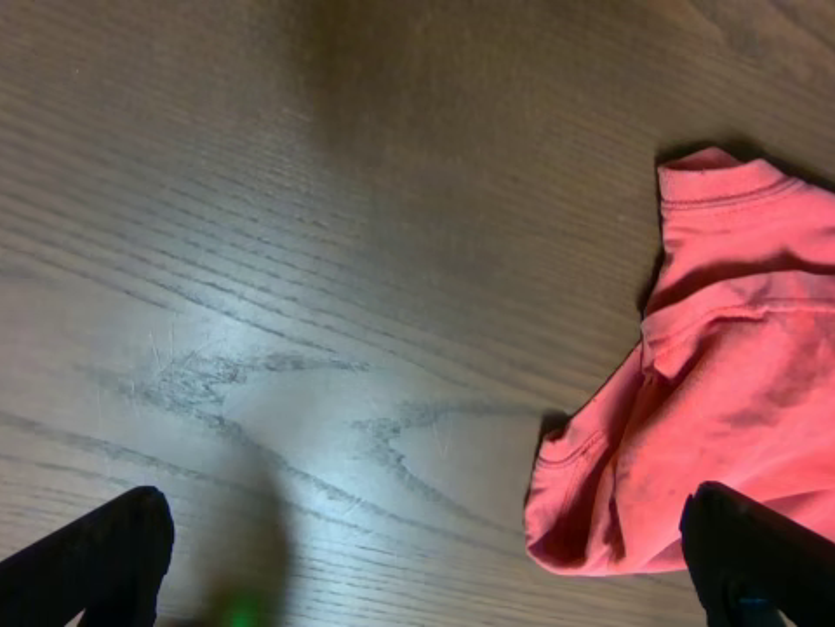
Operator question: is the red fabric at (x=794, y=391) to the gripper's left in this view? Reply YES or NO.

NO

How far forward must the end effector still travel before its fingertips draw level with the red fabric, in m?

0.135 metres

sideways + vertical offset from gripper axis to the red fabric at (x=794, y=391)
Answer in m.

right: 0.160 metres; down: 0.065 metres

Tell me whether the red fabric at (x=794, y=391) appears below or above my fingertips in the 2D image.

above

